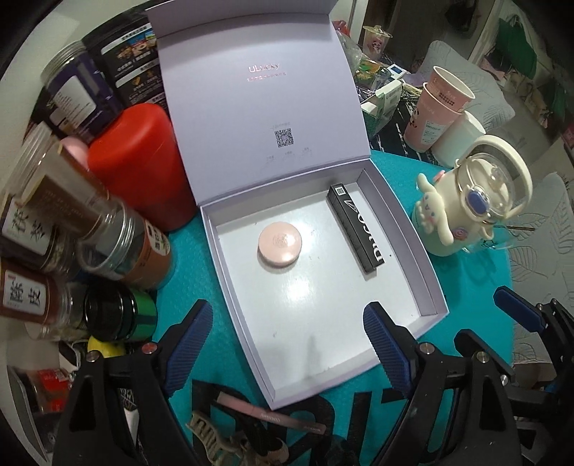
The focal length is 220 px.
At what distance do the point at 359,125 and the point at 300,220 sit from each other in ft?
0.482

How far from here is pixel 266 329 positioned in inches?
9.34

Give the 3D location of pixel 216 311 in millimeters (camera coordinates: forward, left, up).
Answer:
(244, 83, -82)

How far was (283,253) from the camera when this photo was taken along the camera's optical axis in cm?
24.7

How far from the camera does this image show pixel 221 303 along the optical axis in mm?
247

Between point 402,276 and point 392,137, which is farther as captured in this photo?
point 392,137

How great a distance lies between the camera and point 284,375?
0.719 ft

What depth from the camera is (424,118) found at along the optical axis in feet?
0.939

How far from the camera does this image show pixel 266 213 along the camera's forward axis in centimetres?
28.5

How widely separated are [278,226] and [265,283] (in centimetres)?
6.8

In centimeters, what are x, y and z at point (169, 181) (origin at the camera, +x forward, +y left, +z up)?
(20.6, 12.4, 6.5)

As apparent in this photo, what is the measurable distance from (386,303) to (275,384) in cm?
16.7

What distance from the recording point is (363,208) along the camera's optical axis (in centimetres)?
29.5

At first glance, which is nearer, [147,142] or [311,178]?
[147,142]

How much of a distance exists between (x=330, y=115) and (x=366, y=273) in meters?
0.199

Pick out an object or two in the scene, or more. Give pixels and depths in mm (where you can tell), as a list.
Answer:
- red canister [140, 169]: 166 mm
- lilac box [423, 247]
- round pink compact [280, 243]: 250 mm
- long black stick box [357, 228]: 257 mm
- cream character bottle [470, 212]: 169 mm

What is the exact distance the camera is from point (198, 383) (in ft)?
0.695
